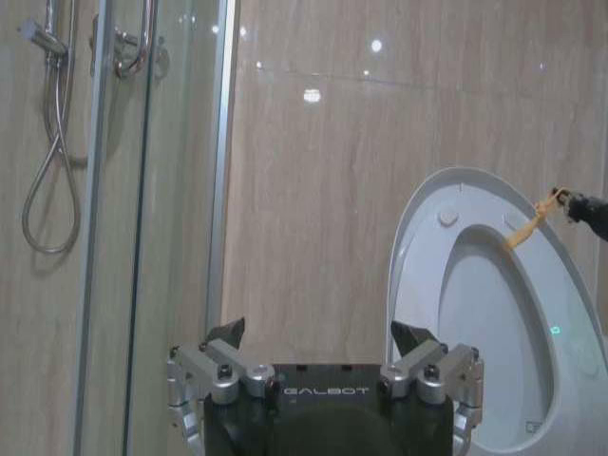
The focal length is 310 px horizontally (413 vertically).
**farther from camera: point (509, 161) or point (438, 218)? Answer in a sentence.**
I'd go with point (509, 161).

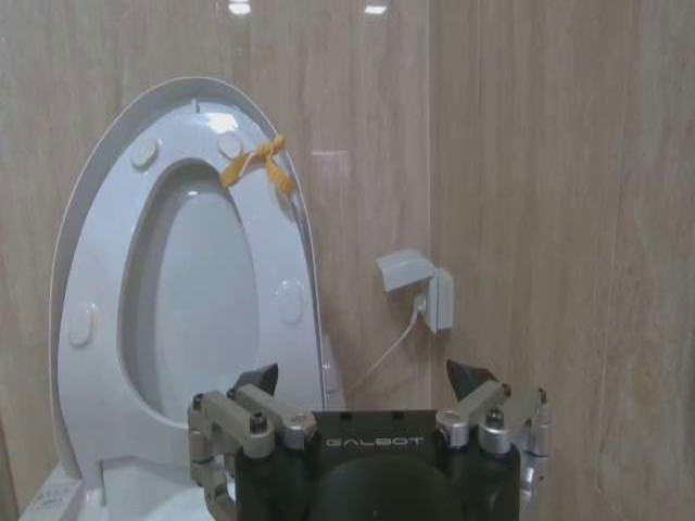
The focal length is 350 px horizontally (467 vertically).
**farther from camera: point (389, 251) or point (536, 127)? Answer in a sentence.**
I'd go with point (389, 251).

